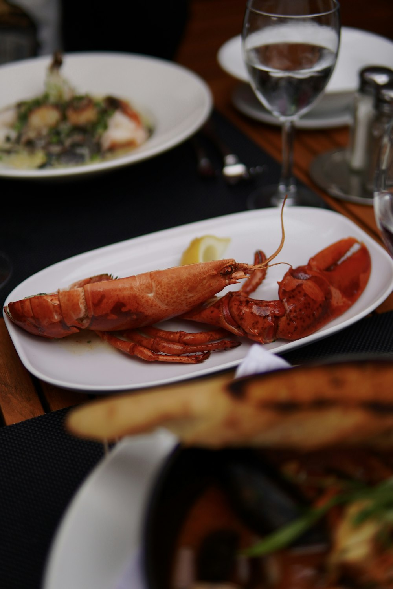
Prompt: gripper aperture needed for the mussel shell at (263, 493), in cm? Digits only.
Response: 3.2

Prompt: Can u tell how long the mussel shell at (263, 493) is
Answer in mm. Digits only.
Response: 76

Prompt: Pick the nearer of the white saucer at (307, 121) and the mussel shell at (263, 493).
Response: mussel shell

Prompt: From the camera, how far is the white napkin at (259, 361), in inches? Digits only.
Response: 20.7

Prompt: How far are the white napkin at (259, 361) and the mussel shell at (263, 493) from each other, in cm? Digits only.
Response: 9.3

